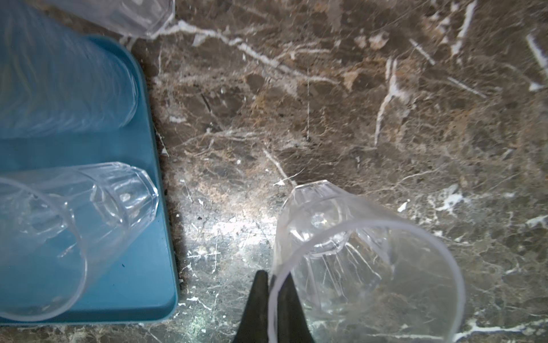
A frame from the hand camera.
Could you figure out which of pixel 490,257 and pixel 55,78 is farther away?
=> pixel 490,257
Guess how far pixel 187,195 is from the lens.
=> around 20 centimeters
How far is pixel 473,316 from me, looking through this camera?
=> around 22 centimeters
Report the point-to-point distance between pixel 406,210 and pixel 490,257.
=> around 11 centimeters
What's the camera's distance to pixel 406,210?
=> around 19 centimeters
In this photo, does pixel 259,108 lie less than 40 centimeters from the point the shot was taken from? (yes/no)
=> yes
